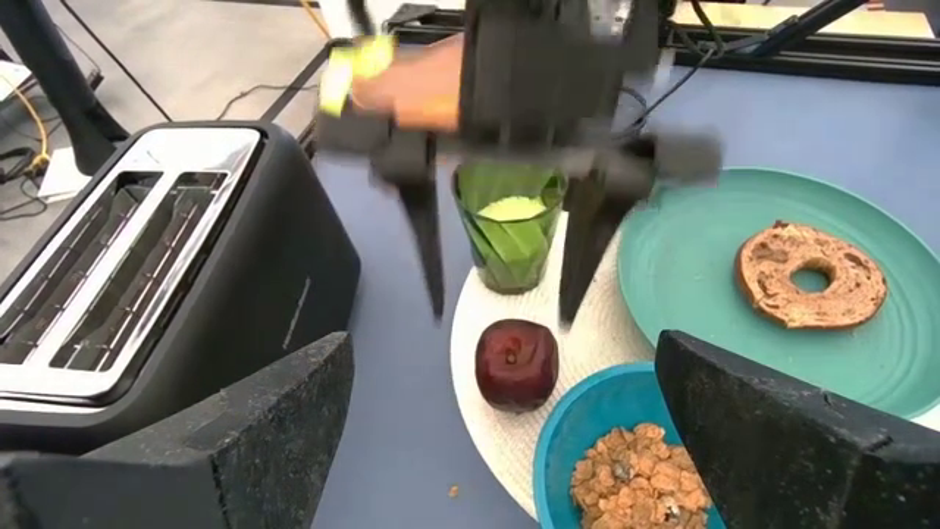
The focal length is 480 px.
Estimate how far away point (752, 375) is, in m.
0.080
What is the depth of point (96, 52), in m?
2.632
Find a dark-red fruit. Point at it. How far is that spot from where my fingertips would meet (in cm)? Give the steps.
Where the fingertips would meet: at (517, 352), depth ≈ 11.0 cm
Dark-red fruit: at (516, 365), depth ≈ 32.2 cm
Ahead = object depth - fingertip depth = 32.2 - 11.0 = 21.2 cm
Right of the fingertips ≈ 1.9 cm
Down from the fingertips ≈ 4.6 cm
Straight-line distance = √(ahead² + right² + down²) = √(21.2² + 1.9² + 4.6²) = 21.8 cm
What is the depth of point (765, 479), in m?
0.076
